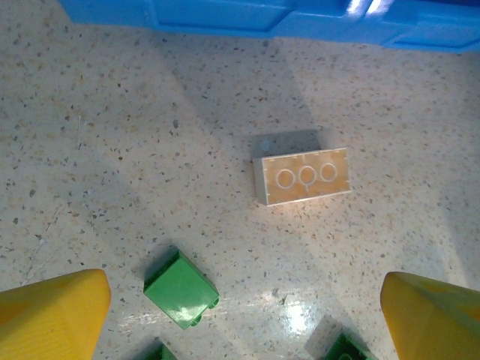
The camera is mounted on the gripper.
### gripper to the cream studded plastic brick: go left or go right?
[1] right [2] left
[1] right

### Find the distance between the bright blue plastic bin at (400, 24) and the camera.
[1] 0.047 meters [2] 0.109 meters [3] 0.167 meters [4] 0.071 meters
[3] 0.167 meters

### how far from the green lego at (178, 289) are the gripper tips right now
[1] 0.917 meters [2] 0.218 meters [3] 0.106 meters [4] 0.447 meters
[3] 0.106 meters

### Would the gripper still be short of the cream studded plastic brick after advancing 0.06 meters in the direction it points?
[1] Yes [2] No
[1] Yes

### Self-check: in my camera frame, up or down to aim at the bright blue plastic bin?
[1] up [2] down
[1] up

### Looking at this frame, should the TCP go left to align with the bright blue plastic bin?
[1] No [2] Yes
[1] No

